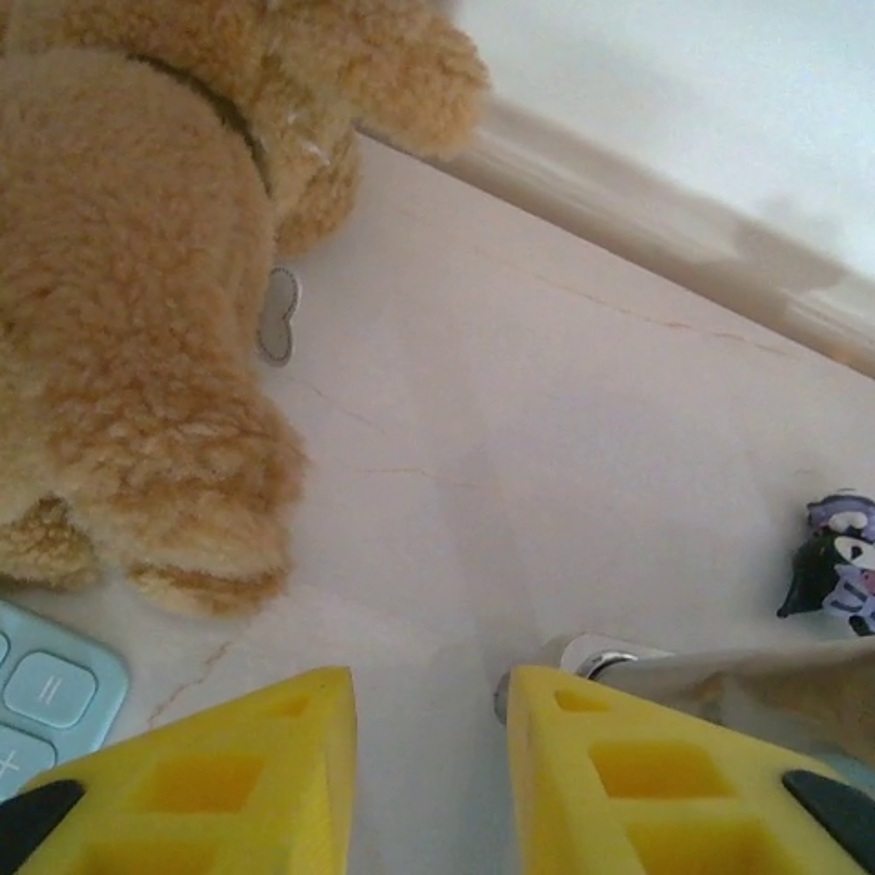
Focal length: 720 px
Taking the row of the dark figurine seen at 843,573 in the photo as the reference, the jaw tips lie below it.
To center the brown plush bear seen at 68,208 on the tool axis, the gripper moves 7.3 cm to the left and 5.1 cm up.
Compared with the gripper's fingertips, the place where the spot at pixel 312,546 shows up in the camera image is higher.
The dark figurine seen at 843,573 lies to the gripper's right.
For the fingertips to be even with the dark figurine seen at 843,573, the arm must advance 16.1 cm.
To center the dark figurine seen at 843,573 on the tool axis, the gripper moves 16.4 cm to the right and 9.8 cm down.
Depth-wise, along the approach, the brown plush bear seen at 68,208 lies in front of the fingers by 7.9 cm.
